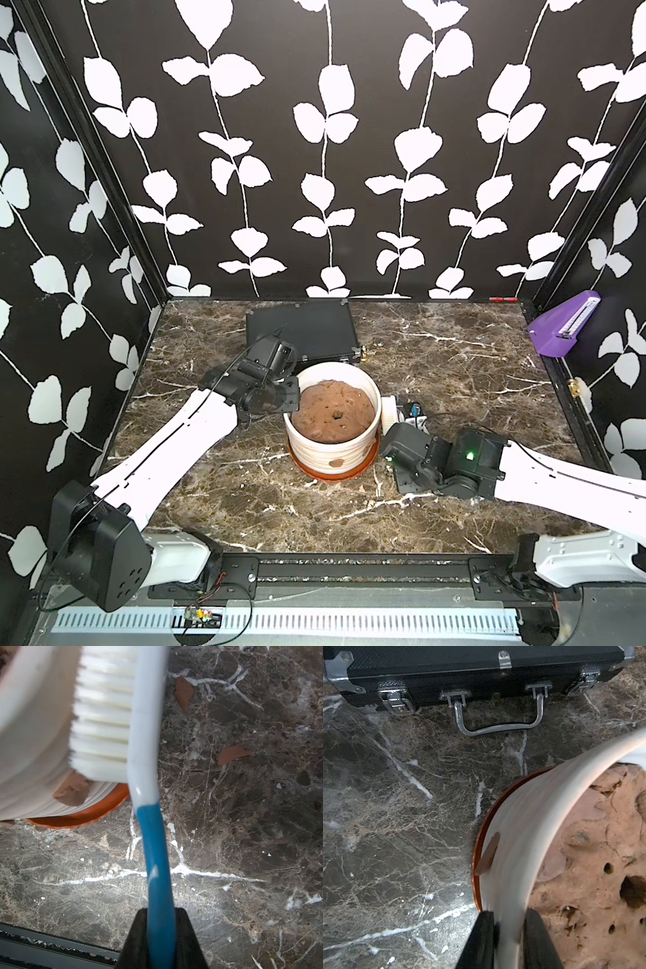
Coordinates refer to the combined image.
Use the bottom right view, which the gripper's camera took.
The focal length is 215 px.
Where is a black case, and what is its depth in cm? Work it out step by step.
Pixel: (474, 648)
Opposite edges: (325, 674), (617, 674)
Size in the image = 617 − 325 = 292 px
Physical size ≈ 29.5 cm
Distance = focal length × physical size / size in the image = 215 × 29.5 / 292 = 21.7 cm
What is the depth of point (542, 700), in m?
0.252
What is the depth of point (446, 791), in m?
0.247
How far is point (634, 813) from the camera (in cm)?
12.9
